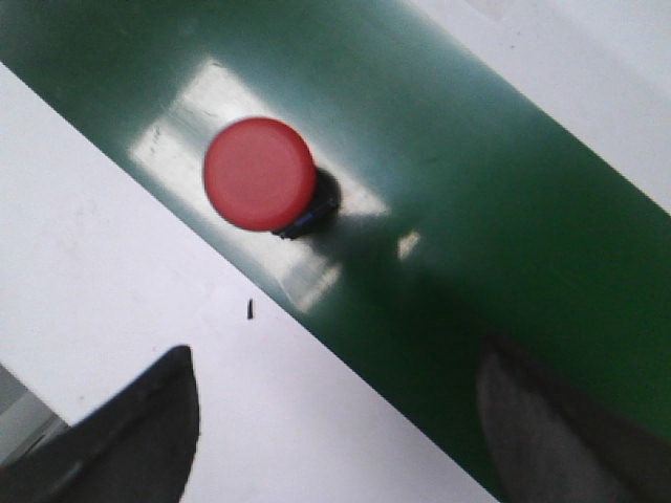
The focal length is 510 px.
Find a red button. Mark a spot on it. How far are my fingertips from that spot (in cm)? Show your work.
Where the fingertips would meet: at (345, 380), depth ≈ 11.7 cm
Red button: at (259, 173), depth ≈ 13.9 cm
Forward = object depth - fingertip depth = 13.9 - 11.7 = 2.2 cm
Right of the fingertips ≈ -2.3 cm
Down from the fingertips ≈ -5.0 cm
Straight-line distance = √(forward² + right² + down²) = √(2.2² + (-2.3)² + (-5.0)²) = 5.9 cm
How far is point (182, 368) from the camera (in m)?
0.102
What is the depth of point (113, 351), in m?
0.322
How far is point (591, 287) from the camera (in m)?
0.231
